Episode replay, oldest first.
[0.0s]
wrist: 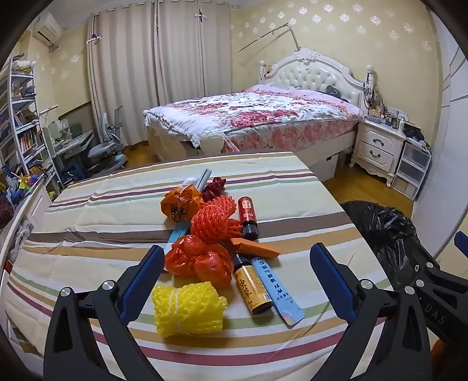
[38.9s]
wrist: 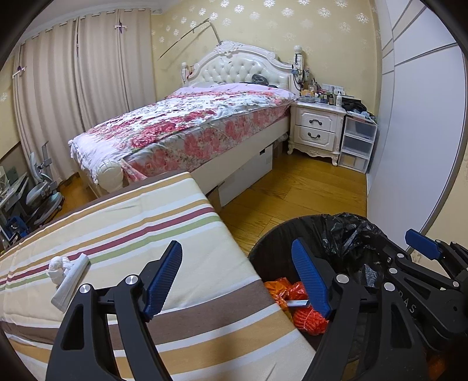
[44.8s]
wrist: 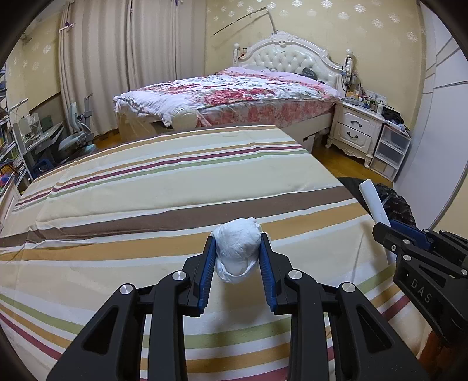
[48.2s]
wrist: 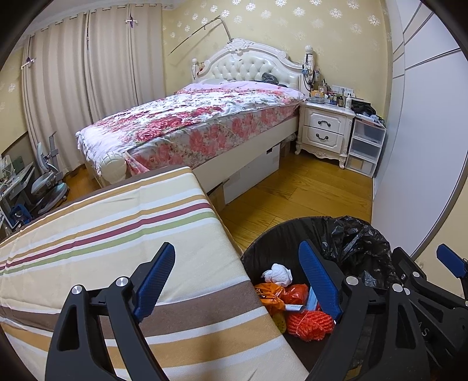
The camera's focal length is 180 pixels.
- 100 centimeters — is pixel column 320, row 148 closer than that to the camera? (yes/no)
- No
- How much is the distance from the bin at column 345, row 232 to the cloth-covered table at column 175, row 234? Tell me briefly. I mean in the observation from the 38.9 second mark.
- roughly 28.9 centimeters
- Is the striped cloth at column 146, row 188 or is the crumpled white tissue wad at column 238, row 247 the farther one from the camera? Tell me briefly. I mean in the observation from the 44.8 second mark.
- The striped cloth is farther.
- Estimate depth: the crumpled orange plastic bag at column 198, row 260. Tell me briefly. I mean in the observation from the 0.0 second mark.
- I'd estimate 17.1 centimeters.
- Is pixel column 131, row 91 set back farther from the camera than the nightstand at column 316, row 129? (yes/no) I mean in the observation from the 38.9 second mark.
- Yes
